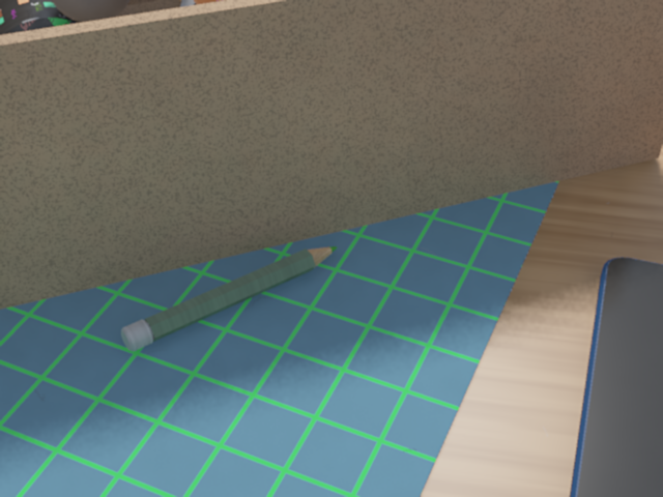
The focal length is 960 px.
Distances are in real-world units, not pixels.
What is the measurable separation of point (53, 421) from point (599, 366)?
210mm

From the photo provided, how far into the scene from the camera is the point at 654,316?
0.395m

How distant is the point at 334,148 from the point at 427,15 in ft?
0.226

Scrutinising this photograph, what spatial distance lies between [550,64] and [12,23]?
258 mm

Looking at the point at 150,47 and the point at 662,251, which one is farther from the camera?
the point at 662,251

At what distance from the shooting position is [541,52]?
0.421 meters

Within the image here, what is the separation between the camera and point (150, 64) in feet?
1.173

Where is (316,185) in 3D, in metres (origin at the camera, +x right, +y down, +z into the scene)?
(-0.007, -0.028, 0.423)

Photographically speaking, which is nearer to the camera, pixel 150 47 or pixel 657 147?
pixel 150 47

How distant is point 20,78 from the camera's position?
1.124ft

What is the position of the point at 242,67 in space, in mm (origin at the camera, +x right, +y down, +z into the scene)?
(-34, -70, 372)

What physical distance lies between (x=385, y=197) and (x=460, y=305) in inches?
2.60

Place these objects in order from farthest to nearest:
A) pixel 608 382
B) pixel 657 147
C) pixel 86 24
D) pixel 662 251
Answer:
1. pixel 657 147
2. pixel 662 251
3. pixel 608 382
4. pixel 86 24

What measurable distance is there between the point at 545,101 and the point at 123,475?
248mm

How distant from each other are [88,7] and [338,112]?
14.3 cm

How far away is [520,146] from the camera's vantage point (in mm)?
452

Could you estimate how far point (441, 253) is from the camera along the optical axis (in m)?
0.434

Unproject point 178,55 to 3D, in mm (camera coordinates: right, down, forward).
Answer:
(-57, -73, 359)

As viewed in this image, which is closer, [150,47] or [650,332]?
[150,47]

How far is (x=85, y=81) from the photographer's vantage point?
0.352 meters

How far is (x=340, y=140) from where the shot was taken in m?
0.412

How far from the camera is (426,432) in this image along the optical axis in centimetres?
35.7

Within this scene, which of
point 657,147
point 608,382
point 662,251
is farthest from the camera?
point 657,147
